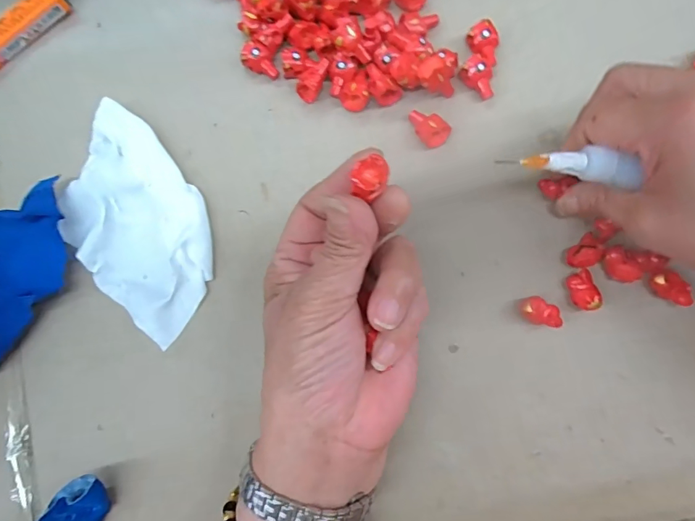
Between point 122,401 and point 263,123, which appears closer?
point 122,401

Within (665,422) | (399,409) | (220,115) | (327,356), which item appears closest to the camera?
(327,356)

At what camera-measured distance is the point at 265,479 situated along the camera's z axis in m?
0.189

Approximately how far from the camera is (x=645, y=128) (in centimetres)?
18.9

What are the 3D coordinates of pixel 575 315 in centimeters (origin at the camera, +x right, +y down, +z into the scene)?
(12.3, 3.0, 24.5)

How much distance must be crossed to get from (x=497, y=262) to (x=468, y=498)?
12.9 cm

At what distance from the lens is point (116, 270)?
259 millimetres

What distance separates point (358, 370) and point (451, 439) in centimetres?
9.2

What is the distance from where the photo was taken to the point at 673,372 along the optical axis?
0.240 m

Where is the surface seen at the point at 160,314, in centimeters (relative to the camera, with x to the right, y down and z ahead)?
(-10.8, 3.1, 25.0)

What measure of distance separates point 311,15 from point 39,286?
22.8 cm

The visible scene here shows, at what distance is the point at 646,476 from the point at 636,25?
9.97 inches

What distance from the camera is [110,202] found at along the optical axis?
0.859 ft

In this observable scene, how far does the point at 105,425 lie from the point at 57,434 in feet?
0.105

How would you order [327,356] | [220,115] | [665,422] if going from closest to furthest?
[327,356] → [665,422] → [220,115]

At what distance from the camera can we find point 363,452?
0.190m

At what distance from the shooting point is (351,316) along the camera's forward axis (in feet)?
0.603

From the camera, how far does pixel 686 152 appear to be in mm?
179

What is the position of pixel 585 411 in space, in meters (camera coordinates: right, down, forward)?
(0.125, 0.080, 0.238)

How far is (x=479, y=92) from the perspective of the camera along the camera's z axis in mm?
268

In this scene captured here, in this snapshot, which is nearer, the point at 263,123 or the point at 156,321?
the point at 156,321

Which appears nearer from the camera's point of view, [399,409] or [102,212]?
[399,409]

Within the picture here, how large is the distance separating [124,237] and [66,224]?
3.2cm
